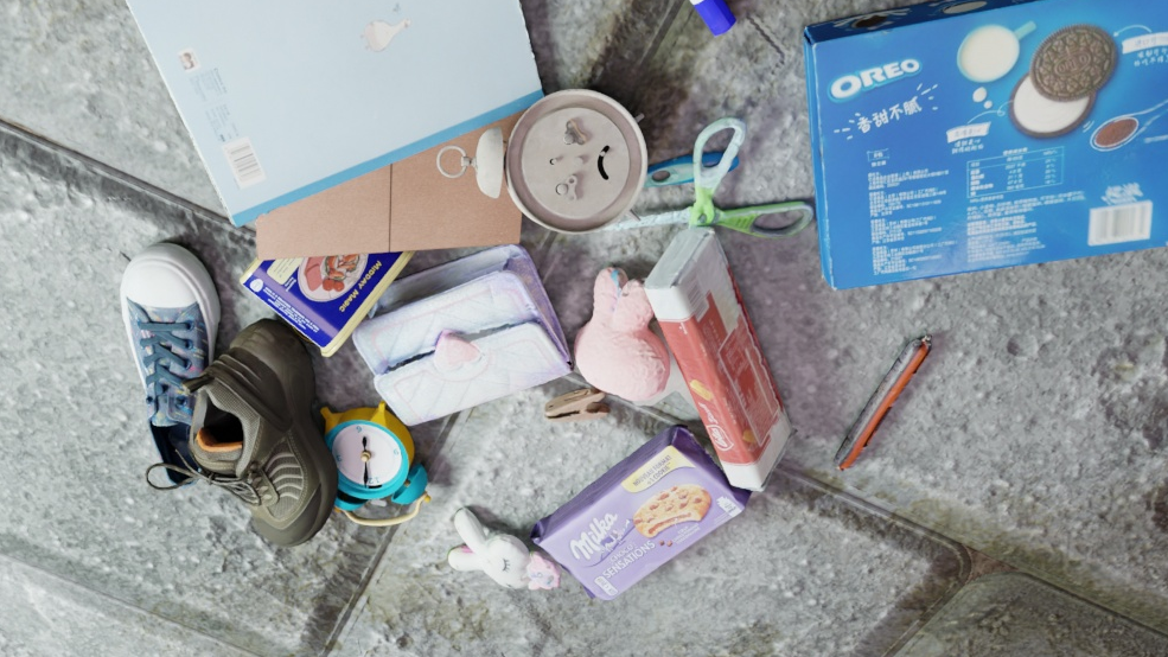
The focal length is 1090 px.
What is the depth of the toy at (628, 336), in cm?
88.3
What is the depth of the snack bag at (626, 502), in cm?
99.5
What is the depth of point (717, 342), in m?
0.859
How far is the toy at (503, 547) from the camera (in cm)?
104.2
